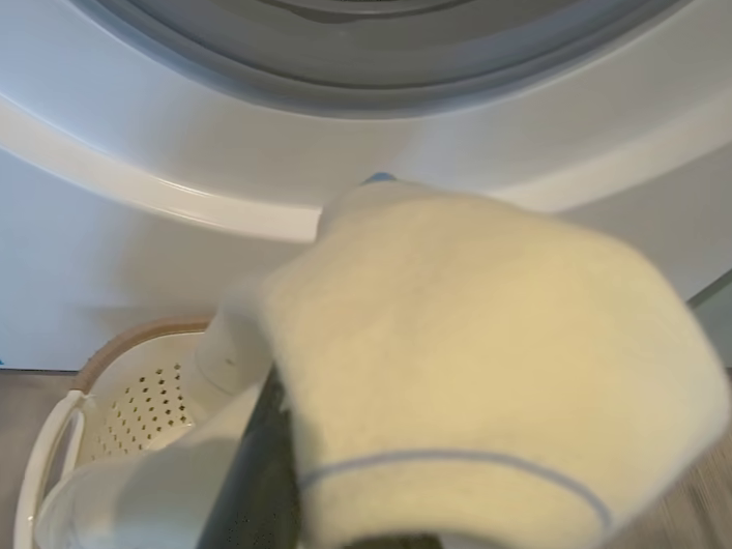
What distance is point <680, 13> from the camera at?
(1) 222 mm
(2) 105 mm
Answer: 1
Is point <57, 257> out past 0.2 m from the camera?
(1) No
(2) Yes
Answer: 2
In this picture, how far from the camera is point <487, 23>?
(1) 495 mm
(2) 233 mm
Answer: 2
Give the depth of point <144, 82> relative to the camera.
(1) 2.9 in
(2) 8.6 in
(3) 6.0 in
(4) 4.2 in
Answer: 2
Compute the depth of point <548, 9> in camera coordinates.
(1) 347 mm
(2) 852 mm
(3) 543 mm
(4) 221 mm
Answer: 4
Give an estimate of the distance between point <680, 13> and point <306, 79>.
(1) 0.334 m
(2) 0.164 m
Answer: 2
